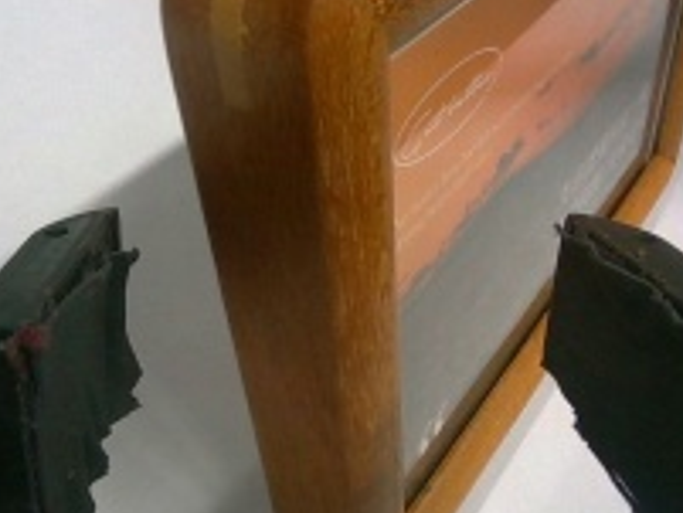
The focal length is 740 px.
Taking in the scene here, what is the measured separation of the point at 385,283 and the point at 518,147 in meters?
0.038

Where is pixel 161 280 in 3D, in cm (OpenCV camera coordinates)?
(-4.3, 0.6, 17.3)

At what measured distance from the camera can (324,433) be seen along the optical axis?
0.105 metres

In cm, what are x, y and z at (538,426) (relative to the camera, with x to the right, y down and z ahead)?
(4.6, 4.0, 18.1)

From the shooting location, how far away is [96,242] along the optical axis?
0.293 feet

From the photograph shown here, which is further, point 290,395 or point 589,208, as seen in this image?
point 589,208

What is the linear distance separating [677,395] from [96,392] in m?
0.063

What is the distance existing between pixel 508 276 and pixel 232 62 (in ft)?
0.267

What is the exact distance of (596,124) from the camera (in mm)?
167

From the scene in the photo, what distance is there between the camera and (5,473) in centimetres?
6.9

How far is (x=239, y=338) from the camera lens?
9.0 cm

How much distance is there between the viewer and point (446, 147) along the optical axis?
92 mm

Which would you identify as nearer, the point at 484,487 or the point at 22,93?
the point at 484,487

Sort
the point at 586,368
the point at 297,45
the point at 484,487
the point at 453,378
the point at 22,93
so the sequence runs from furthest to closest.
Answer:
the point at 22,93, the point at 484,487, the point at 453,378, the point at 586,368, the point at 297,45

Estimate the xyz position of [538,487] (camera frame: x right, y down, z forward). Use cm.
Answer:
(4.4, 5.2, 17.2)

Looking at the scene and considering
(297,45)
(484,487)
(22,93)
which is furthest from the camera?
(22,93)

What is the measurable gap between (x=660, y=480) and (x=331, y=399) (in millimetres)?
39

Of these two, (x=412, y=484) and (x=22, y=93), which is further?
(x=22, y=93)

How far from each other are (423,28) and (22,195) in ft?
0.408

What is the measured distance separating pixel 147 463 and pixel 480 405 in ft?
0.229

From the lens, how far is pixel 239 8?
0.076 m

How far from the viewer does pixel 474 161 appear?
0.327ft

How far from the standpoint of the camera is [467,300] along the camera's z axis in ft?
0.397
